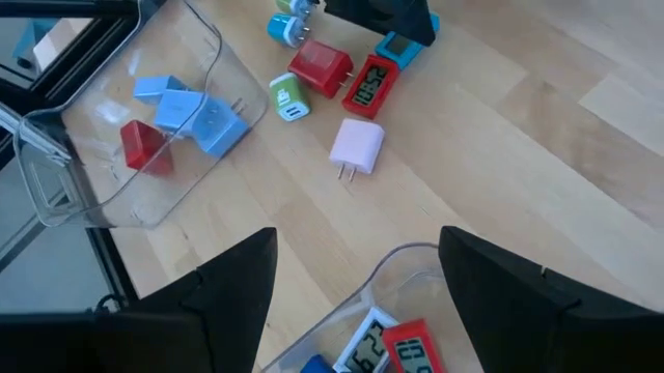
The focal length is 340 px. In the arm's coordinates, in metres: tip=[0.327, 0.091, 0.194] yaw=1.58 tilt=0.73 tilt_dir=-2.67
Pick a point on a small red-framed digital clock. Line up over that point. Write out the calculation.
Small red-framed digital clock: pixel (363, 102)
Where the gripper would land: (430, 268)
Offset right in the picture ~ -0.052 m
Offset up in the picture ~ 0.168 m
Picture right, in the arm's axes = (cos(yaw), sin(yaw)) = (cos(1.58), sin(1.58)) = (-0.009, 1.000)
Picture up, in the arm's axes = (-sin(yaw), cos(yaw)) = (-1.000, -0.009)
Move = offset right * picture right + offset up * picture up = -0.052 * (-0.009, 1.000) + 0.168 * (-1.000, -0.009) = (-0.168, -0.054) m
Target = tip + move = (0.327, 0.091) + (-0.168, -0.054) = (0.159, 0.037) m
Distance to move = sqrt((-0.168)**2 + (-0.054)**2) = 0.176 m
Already lined up (within 0.02 m)? 0.176 >= 0.02, so no
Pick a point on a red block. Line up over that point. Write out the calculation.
Red block: pixel (322, 65)
Where the gripper would land: (430, 268)
Offset right in the picture ~ -0.093 m
Offset up in the picture ~ 0.212 m
Picture right, in the arm's axes = (cos(yaw), sin(yaw)) = (cos(1.58), sin(1.58)) = (-0.009, 1.000)
Picture up, in the arm's axes = (-sin(yaw), cos(yaw)) = (-1.000, -0.009)
Move = offset right * picture right + offset up * picture up = -0.093 * (-0.009, 1.000) + 0.212 * (-1.000, -0.009) = (-0.211, -0.095) m
Target = tip + move = (0.327, 0.091) + (-0.211, -0.095) = (0.116, -0.004) m
Distance to move = sqrt((-0.211)**2 + (-0.095)**2) = 0.231 m
Already lined up (within 0.02 m)? 0.231 >= 0.02, so no
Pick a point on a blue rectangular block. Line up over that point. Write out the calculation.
Blue rectangular block: pixel (150, 86)
Where the gripper would land: (430, 268)
Offset right in the picture ~ -0.310 m
Offset up in the picture ~ 0.218 m
Picture right, in the arm's axes = (cos(yaw), sin(yaw)) = (cos(1.58), sin(1.58)) = (-0.009, 1.000)
Picture up, in the arm's axes = (-sin(yaw), cos(yaw)) = (-1.000, -0.009)
Move = offset right * picture right + offset up * picture up = -0.310 * (-0.009, 1.000) + 0.218 * (-1.000, -0.009) = (-0.215, -0.312) m
Target = tip + move = (0.327, 0.091) + (-0.215, -0.312) = (0.112, -0.221) m
Distance to move = sqrt((-0.215)**2 + (-0.312)**2) = 0.379 m
Already lined up (within 0.02 m)? 0.379 >= 0.02, so no
